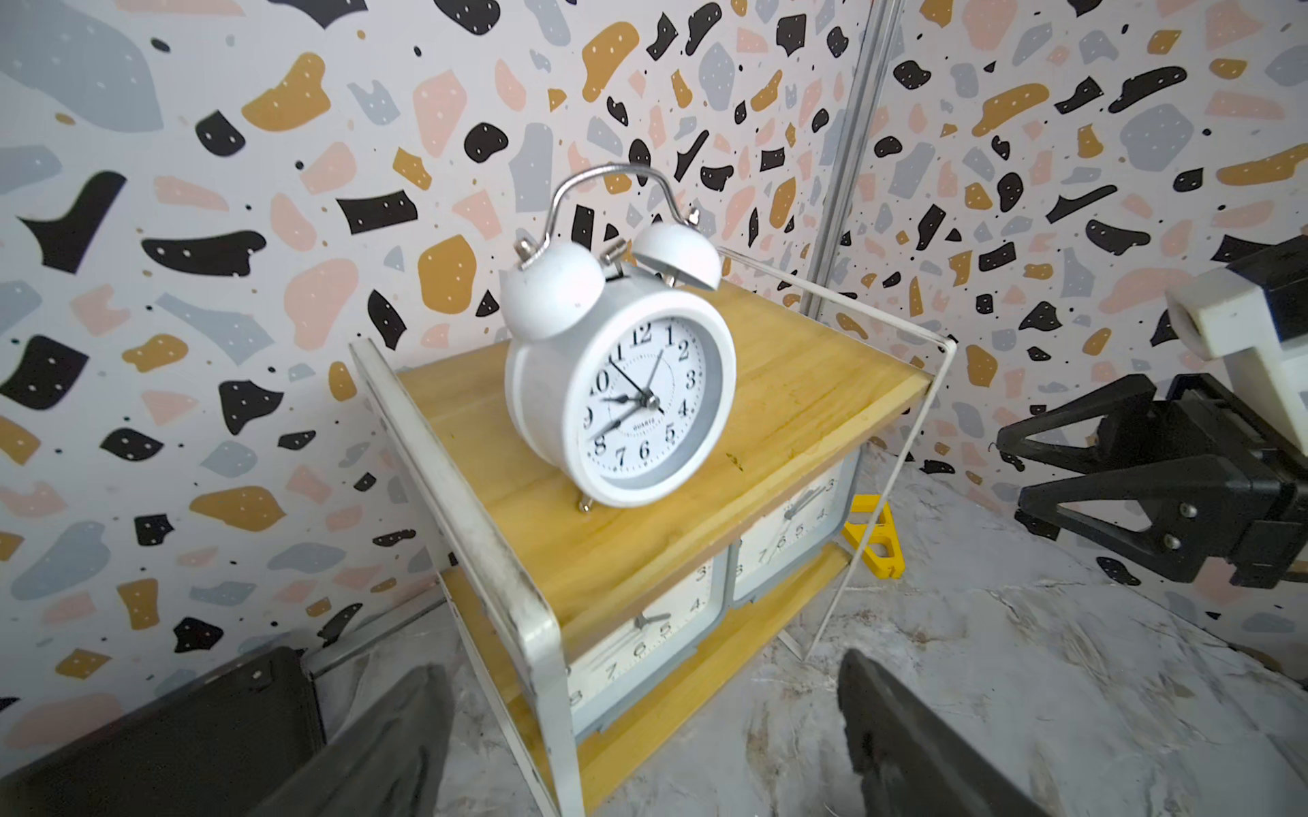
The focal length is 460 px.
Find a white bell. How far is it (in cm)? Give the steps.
Position in the image: (547, 293)
Edge pixels: (504, 319), (599, 264)
Span in pixels = √((599 − 504)² + (319 − 264)²) = 110 px
Actual span ≈ 3.4 cm
Distance from the camera = focal length × actual span ÷ span in pixels = 460 × 3.4 ÷ 110 = 14.2 cm
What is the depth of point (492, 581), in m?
0.143
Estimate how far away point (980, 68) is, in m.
0.554
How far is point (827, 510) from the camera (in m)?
0.375
